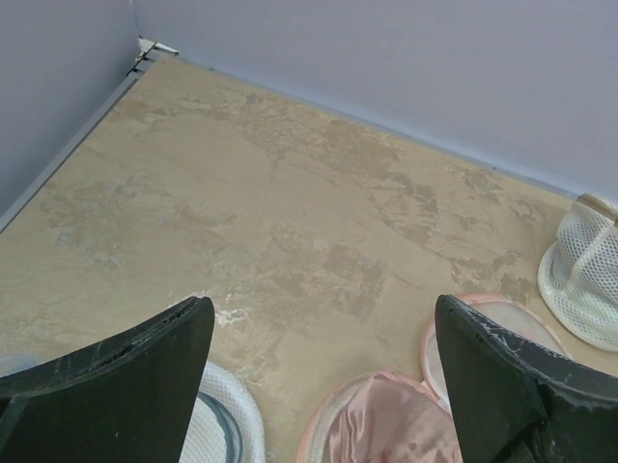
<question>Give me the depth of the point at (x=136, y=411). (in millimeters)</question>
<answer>96 mm.</answer>
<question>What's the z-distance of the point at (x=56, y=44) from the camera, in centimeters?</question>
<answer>49.6 cm.</answer>
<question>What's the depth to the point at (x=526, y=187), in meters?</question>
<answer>0.596 m.</answer>
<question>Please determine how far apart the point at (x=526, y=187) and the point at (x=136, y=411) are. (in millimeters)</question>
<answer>628 mm.</answer>
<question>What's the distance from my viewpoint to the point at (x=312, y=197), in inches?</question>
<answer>20.7 in.</answer>
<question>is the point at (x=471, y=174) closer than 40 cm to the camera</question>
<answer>Nope.</answer>
